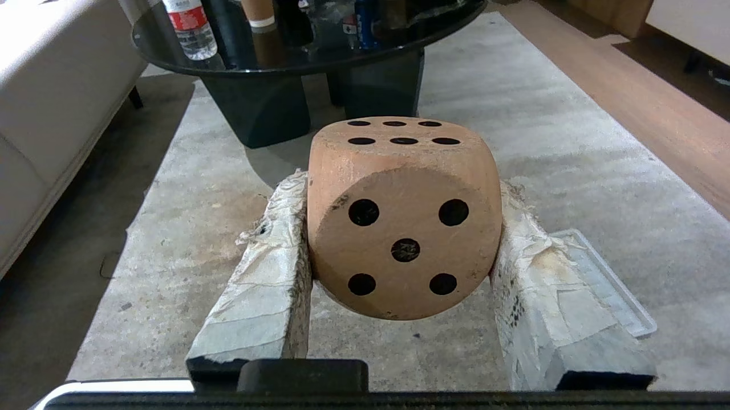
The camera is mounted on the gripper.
### What's the z-distance of the point at (585, 137) from the camera? Roughly is fine.
About 117 cm from the camera.

### How far off is the point at (589, 175) from whoever took this picture? Roughly is fine.
Approximately 105 cm.

### Report the depth value at the point at (106, 83). Roughly is fine.
Its depth is about 121 cm.

### Identify whichever of the point at (641, 283) and the point at (542, 17) lies farther from the camera.
The point at (542, 17) sits farther back.

### Need to know the nearer one: the point at (568, 166) or the point at (22, 117).
The point at (22, 117), I think.

### Using depth, how far is the point at (585, 137) from the point at (568, 166)? Roughly is fine.
Approximately 17 cm.

